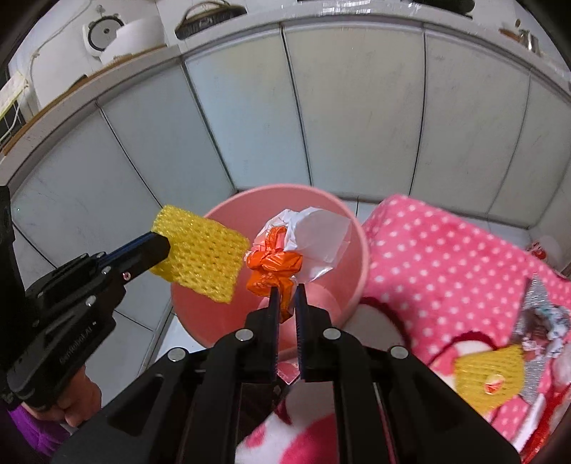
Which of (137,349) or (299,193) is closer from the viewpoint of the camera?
(299,193)

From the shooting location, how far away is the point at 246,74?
1.834 feet

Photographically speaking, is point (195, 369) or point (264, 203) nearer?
point (195, 369)

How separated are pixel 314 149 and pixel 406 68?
0.432 meters

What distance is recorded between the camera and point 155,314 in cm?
63.3

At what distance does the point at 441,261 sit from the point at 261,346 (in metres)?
0.198

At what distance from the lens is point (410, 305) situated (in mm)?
166

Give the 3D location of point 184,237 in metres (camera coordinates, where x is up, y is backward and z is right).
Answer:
(-0.001, -0.148, -0.074)

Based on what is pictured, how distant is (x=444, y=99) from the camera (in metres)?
0.417

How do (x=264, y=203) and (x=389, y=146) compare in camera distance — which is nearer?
(x=264, y=203)

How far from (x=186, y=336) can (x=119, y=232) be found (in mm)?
414

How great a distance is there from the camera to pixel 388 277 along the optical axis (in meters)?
0.183

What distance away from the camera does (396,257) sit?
193 mm

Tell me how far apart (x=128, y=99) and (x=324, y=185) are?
768 mm

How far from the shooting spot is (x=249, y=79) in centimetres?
57.0

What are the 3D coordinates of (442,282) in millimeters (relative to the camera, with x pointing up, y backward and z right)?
(-46, -169, 151)

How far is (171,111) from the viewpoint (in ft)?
1.898

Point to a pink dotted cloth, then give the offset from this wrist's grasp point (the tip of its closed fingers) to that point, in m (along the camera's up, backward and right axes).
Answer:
(438, 256), offset (0.015, -0.056, 0.154)

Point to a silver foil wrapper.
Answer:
(542, 321)
